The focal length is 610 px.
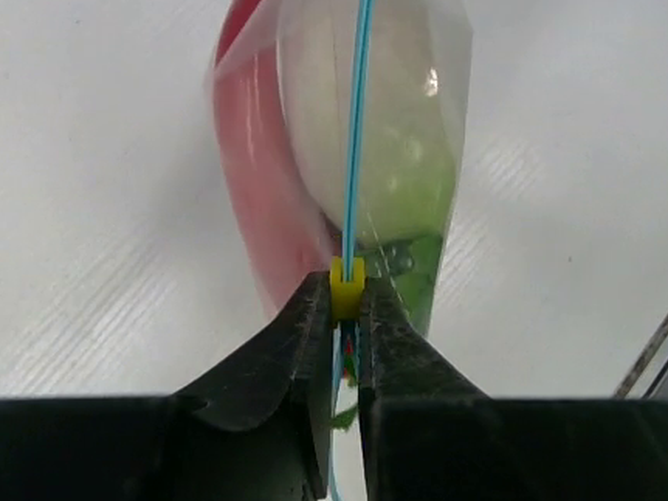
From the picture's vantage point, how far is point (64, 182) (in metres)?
0.314

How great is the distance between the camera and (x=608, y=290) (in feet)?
1.219

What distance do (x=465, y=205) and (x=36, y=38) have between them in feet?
0.809

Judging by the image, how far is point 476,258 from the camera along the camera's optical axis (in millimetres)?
355

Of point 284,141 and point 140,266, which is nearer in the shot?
point 284,141

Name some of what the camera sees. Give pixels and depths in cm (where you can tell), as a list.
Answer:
- zipper (363, 73)
- white egg-shaped vegetable (330, 104): 17.6 cm
- red chili (250, 151): 19.4 cm

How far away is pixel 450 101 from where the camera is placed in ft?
1.150

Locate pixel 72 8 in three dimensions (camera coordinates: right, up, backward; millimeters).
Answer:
(-135, 125, -314)

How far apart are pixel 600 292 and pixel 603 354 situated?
0.127 ft

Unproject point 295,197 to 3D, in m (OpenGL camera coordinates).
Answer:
(-0.012, 0.016, -0.187)

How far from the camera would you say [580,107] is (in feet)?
1.205

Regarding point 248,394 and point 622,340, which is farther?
point 622,340

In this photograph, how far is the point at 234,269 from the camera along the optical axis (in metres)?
0.330

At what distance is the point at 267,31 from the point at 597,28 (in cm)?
27.4

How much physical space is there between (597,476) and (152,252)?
311 millimetres

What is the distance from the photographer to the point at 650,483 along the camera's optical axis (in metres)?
0.031

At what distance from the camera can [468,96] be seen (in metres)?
0.353

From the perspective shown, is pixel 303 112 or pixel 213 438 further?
pixel 303 112
